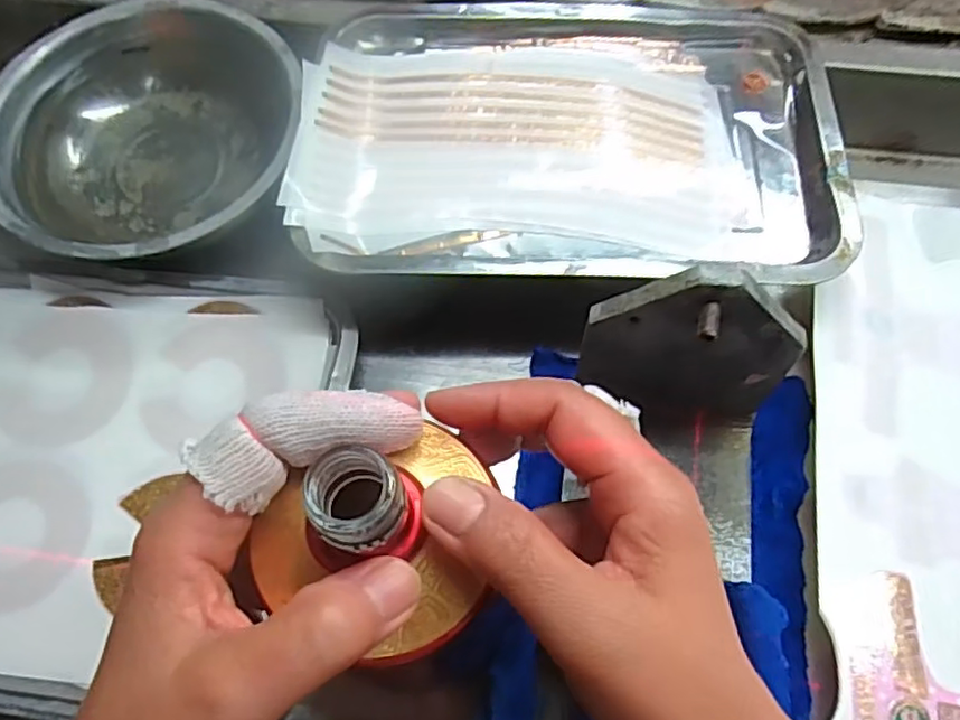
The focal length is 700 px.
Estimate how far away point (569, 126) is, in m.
0.39
